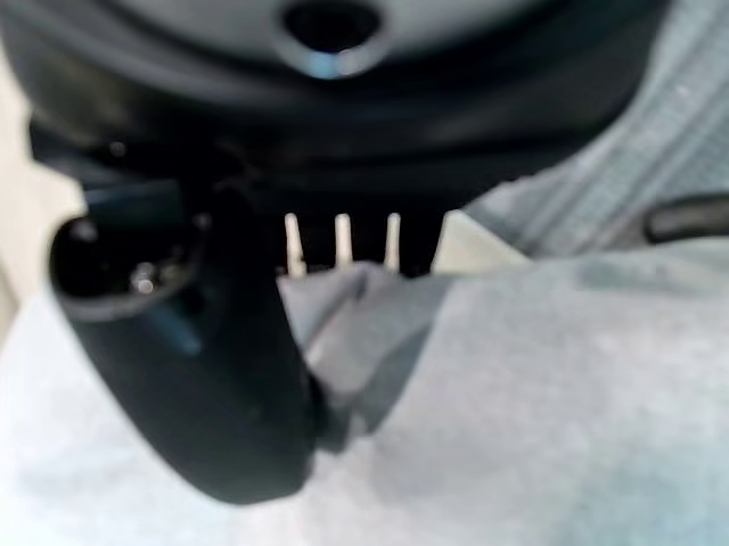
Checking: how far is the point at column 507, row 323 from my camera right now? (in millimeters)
Estimated at 115 mm.
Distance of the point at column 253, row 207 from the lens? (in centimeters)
Roughly 7 cm from the viewpoint.
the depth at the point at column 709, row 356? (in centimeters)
Estimated at 10 cm.
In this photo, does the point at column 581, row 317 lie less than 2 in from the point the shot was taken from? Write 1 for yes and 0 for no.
0
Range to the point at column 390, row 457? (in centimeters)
Looks like 10 cm.
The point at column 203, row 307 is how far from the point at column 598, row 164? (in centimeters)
59 cm
